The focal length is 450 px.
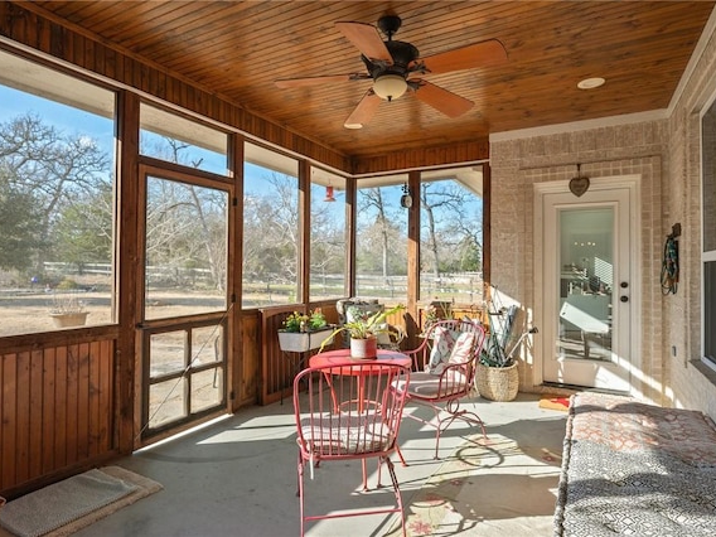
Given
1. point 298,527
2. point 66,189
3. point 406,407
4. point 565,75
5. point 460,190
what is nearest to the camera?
point 298,527

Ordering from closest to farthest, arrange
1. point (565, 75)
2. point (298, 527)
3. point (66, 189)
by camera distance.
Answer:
point (298, 527), point (66, 189), point (565, 75)

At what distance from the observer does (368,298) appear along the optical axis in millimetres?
5972

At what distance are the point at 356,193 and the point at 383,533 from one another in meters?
4.57

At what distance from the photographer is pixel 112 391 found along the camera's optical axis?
125 inches

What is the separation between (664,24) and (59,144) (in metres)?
3.89

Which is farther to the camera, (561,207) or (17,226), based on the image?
(561,207)

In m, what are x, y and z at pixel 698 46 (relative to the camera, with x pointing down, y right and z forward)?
(-1.48, 2.27, 3.01)

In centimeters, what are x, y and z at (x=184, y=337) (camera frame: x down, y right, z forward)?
(56, -142, 371)

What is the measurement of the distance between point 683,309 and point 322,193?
3874 mm

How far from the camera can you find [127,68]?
324 centimetres

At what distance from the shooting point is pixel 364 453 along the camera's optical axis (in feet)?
7.29

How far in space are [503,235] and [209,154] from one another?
3144 mm

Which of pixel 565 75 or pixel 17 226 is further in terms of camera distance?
pixel 565 75

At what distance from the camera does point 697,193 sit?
3.19 m

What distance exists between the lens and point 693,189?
3.24 metres

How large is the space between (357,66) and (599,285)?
328 centimetres

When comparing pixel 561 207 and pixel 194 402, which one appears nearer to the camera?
pixel 194 402

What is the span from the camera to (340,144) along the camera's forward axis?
5536mm

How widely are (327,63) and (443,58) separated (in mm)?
1214

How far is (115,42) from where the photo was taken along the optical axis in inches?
122

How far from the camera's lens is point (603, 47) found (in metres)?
3.11

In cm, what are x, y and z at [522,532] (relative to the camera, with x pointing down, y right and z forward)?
(134, 83, 228)
